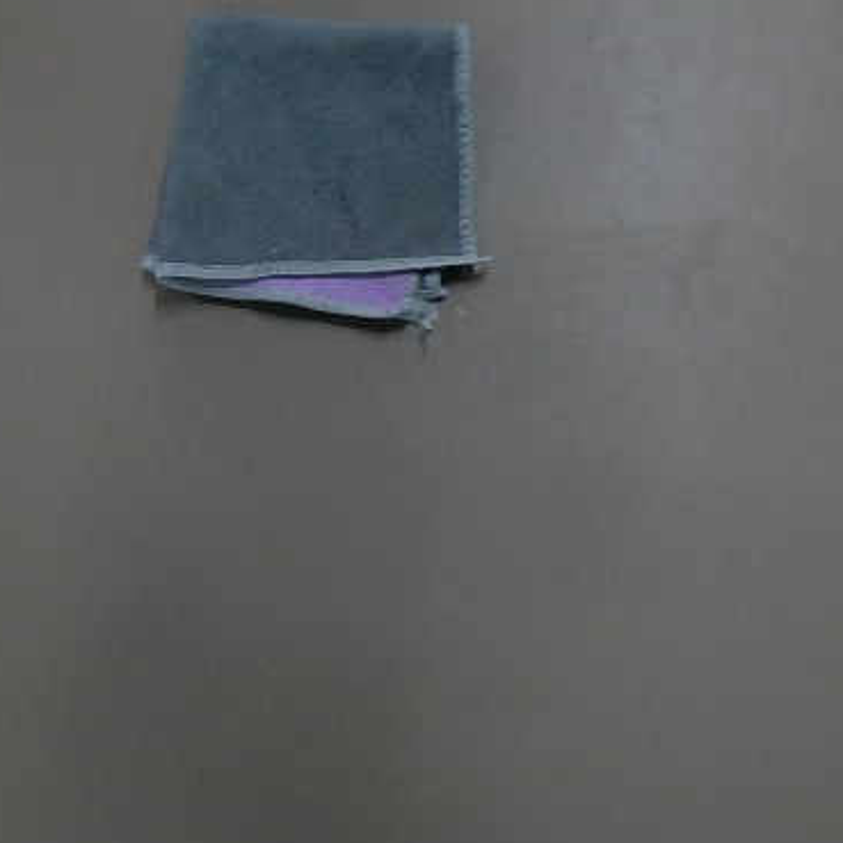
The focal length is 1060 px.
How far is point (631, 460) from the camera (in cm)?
41.6
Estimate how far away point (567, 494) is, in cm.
41.4
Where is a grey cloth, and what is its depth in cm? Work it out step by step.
Pixel: (320, 135)
Opposite edges: (169, 157), (472, 175)
Apparent size = sqrt((472 - 169)**2 + (175 - 157)**2) = 304 px
Actual size ~ 12.6 cm
Distance from the camera = focal length * actual size / apparent size = 1060 * 12.6 / 304 = 43.9 cm
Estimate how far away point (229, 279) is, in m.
0.43
